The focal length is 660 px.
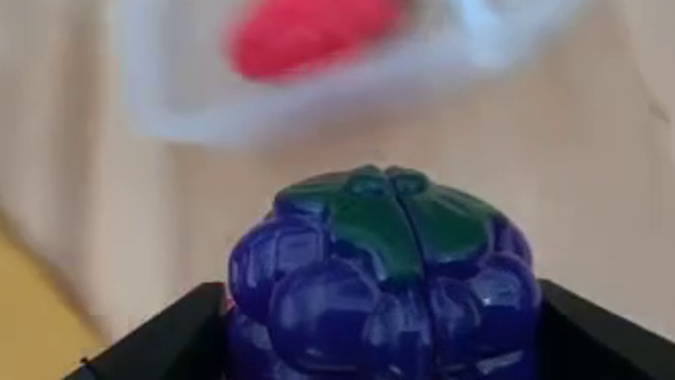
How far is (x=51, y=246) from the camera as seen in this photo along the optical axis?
29.4 cm

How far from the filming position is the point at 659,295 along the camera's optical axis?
0.699ft

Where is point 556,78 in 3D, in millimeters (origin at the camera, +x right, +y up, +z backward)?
(82, 42, -251)

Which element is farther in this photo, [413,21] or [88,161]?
[88,161]

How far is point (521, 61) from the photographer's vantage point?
258 millimetres

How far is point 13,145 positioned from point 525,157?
0.812ft

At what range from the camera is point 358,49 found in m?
0.239

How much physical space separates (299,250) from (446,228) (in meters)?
0.020

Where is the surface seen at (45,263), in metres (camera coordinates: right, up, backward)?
(-0.133, -0.033, -0.292)

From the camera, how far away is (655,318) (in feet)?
0.692

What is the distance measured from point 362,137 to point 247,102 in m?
0.057

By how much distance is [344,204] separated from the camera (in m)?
0.091

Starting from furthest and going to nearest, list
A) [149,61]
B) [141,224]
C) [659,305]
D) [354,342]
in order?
[141,224] → [149,61] → [659,305] → [354,342]

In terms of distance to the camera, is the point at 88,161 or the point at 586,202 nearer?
the point at 586,202

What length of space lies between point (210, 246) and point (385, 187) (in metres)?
0.186

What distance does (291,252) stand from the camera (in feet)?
0.287

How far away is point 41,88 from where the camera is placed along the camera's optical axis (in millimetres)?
334

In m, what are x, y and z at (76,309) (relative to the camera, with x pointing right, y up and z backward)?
(-0.110, -0.050, -0.270)

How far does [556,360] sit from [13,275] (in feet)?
0.834

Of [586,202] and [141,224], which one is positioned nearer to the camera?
[586,202]

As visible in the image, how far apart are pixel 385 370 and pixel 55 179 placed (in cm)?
27.1

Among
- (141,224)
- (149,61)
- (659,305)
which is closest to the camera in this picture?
(659,305)

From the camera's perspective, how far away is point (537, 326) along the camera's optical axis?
0.087 m
